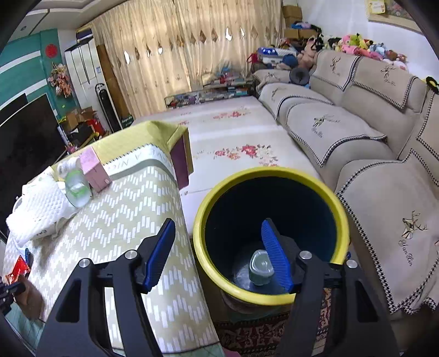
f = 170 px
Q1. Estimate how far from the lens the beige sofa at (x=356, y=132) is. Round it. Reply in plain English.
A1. 0.7 m or so.

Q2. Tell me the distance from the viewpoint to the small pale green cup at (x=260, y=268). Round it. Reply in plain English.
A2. It's 0.3 m away.

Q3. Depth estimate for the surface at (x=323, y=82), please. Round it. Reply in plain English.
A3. Around 1.3 m.

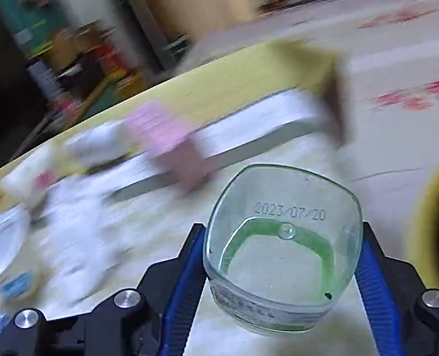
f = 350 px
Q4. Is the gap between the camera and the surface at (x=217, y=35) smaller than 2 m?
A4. No.

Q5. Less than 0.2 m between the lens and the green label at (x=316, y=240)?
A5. Yes.

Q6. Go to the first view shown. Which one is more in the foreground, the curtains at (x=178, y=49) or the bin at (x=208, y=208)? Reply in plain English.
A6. It's the bin.

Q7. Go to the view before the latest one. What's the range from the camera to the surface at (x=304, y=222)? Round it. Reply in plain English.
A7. Roughly 0.3 m.

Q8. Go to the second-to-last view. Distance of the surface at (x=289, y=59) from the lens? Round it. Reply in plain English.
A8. Its depth is about 1.5 m.

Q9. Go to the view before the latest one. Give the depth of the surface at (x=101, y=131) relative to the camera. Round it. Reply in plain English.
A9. Around 2.0 m.

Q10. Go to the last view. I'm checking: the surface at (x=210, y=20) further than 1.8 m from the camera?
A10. Yes.

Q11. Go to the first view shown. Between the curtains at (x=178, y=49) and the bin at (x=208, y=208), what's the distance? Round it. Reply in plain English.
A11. Close to 2.8 m.

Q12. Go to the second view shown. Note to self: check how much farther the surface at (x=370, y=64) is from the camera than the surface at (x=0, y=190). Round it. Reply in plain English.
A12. Something like 0.7 m.

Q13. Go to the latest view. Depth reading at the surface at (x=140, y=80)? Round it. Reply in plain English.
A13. Maybe 2.5 m.

